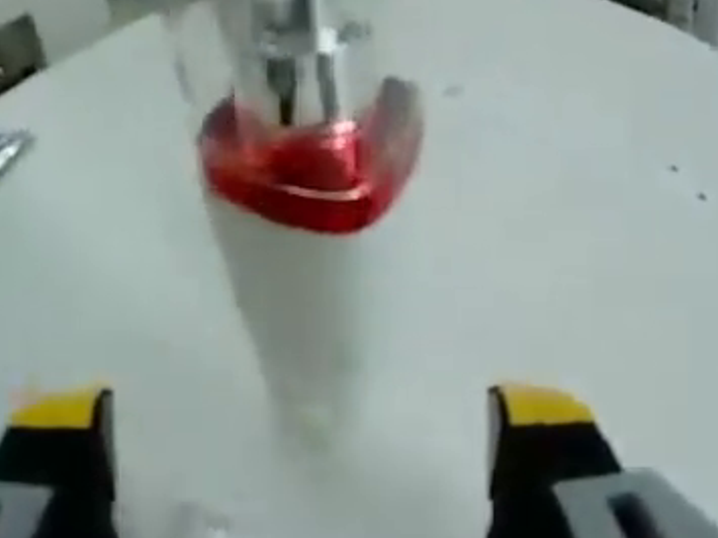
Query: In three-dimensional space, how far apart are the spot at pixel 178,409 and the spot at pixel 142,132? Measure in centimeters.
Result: ~23.2 cm.
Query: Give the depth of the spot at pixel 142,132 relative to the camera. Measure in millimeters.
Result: ~291 mm.
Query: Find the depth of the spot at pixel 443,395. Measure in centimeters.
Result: ~17.1 cm.
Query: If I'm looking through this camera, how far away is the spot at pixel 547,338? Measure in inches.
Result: ~7.3 in.
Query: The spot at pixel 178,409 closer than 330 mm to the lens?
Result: Yes.
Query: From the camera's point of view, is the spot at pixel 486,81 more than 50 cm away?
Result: No.
